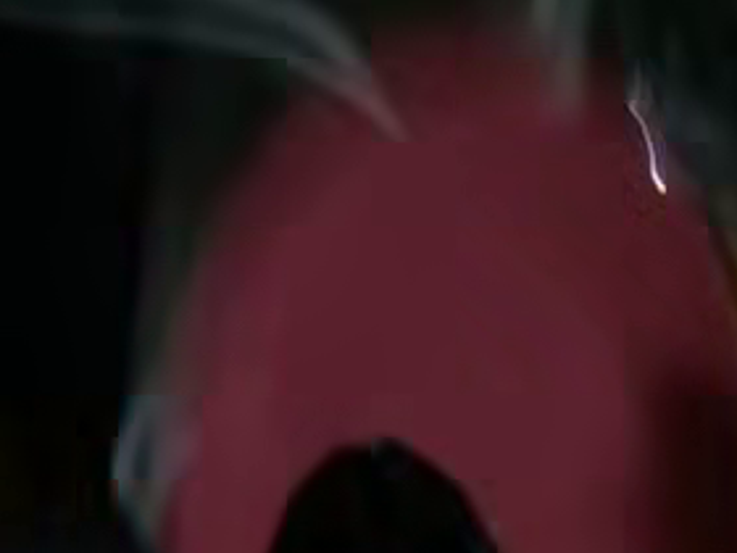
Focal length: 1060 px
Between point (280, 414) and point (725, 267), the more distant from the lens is point (280, 414).
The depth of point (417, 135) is 274 millimeters.
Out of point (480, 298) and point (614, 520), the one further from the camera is point (480, 298).
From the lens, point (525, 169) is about 258 millimeters away.
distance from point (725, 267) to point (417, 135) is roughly 88 millimeters
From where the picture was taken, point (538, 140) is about 256 millimeters away.
